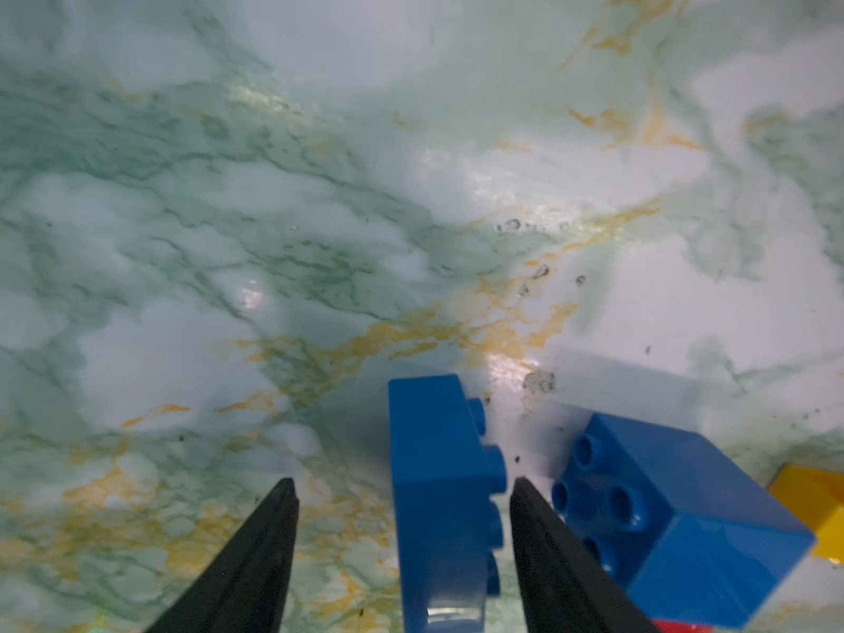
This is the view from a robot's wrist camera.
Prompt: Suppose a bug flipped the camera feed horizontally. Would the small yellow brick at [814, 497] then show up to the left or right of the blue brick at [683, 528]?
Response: left

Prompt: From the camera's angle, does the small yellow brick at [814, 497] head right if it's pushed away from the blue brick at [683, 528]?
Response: yes

